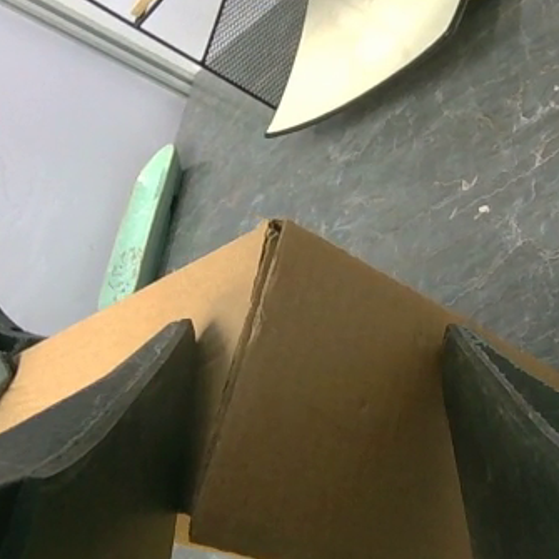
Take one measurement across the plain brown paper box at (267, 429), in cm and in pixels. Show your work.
Actual span ≈ 6.0 cm
Opposite edges: (214, 547), (347, 254)
Span in pixels = √((347 - 214)² + (547 - 254)²) = 322 px
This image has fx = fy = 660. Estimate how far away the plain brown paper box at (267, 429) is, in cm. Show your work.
Distance from the camera = focal length × actual span / span in pixels = 660 × 6.0 / 322 = 12.3 cm
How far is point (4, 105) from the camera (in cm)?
85.4
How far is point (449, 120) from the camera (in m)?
0.412
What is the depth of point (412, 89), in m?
0.459
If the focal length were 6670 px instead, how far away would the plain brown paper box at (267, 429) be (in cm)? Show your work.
Distance from the camera = focal length × actual span / span in pixels = 6670 × 6.0 / 322 = 124.3 cm
